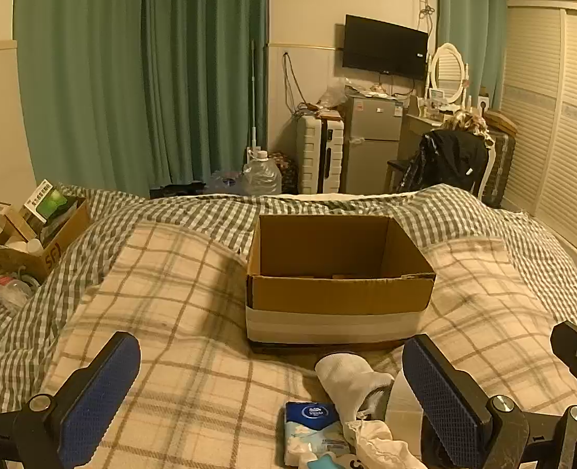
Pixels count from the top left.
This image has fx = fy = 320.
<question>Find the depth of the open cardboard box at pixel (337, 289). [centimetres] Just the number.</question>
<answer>33.5</answer>
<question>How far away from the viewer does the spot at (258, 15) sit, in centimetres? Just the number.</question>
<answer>195.7</answer>
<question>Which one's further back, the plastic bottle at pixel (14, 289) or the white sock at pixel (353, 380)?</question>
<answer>plastic bottle</answer>
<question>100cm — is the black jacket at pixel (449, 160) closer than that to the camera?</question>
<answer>No.</answer>
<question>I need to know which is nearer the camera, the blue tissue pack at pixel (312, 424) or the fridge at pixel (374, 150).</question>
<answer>blue tissue pack</answer>
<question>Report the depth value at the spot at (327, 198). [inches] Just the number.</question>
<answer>38.0</answer>
